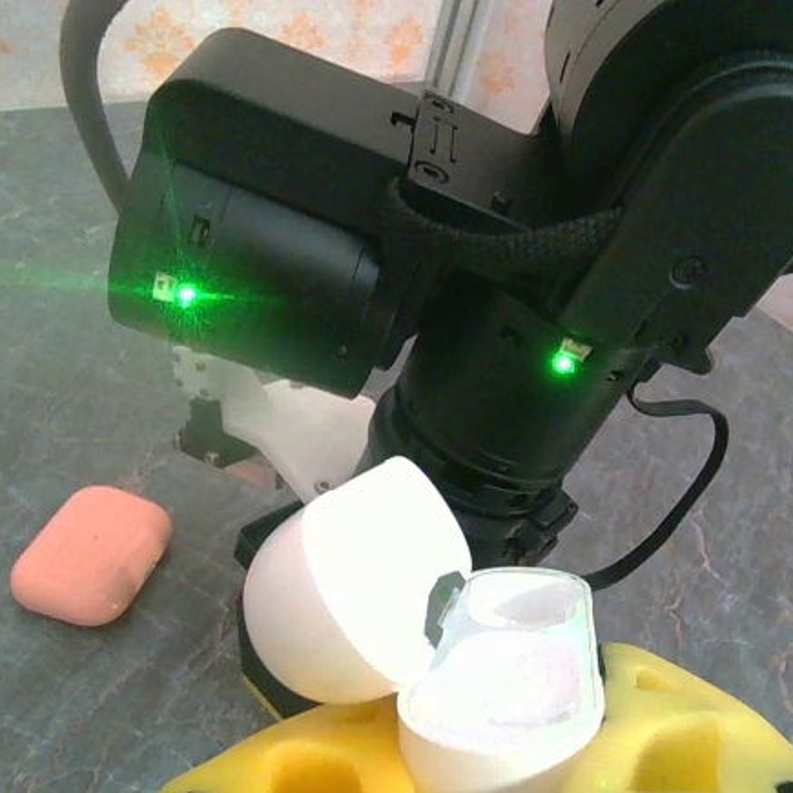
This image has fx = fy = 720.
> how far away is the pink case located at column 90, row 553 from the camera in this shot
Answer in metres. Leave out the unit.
0.282
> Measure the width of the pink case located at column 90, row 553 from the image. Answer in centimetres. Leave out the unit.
4.5
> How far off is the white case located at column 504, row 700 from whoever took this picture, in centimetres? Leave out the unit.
7.2
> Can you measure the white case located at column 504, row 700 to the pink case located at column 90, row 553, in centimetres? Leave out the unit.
26.4
